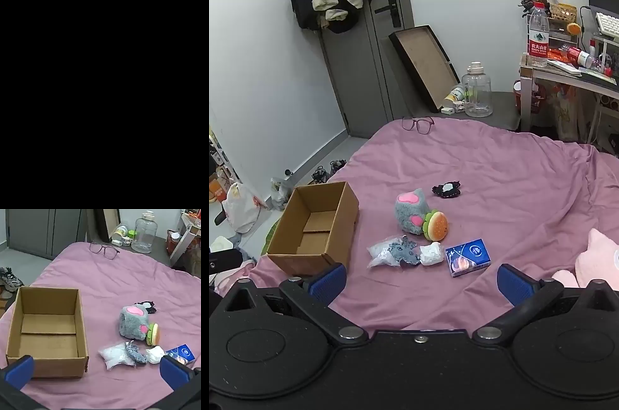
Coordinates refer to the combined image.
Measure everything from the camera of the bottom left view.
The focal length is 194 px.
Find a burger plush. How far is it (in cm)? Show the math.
Location: (153, 337)
Edge pixels: (152, 323), (152, 346)
Span in the image = 346 - 323 = 23 px
Actual span ~ 5.8 cm
Distance = focal length * actual span / span in the image = 194 * 5.8 / 23 = 48.9 cm
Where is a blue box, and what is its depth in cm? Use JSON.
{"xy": [182, 354], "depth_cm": 45.0}
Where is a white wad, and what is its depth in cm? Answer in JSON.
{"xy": [155, 355], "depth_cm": 43.9}
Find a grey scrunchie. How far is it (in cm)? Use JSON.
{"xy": [134, 354], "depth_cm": 42.6}
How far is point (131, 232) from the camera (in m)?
1.08
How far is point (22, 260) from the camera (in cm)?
154.1
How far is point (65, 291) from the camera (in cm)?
47.2
